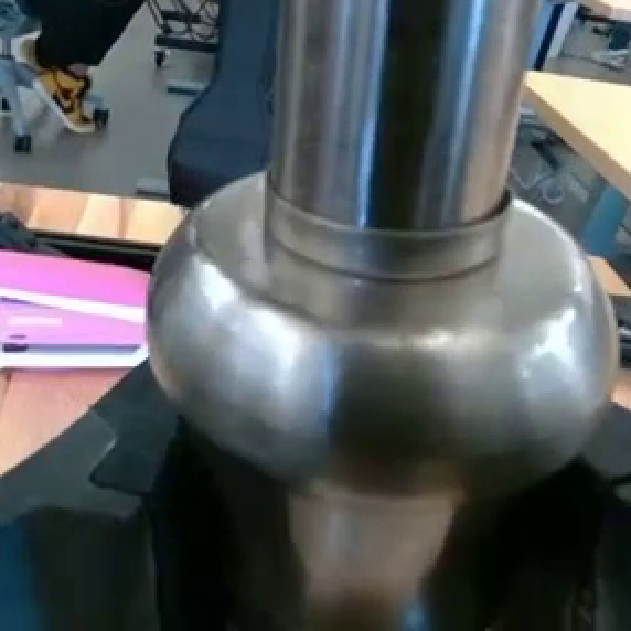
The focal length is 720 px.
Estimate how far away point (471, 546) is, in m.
0.067
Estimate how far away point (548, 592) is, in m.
0.070
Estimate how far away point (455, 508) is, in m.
0.062
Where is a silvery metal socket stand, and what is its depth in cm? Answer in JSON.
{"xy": [384, 345], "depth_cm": 6.1}
